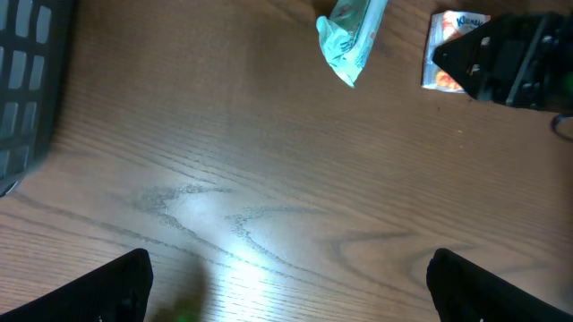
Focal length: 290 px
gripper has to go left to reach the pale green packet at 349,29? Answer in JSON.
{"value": false}

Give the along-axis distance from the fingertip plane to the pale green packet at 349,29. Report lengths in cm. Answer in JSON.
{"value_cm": 22.1}

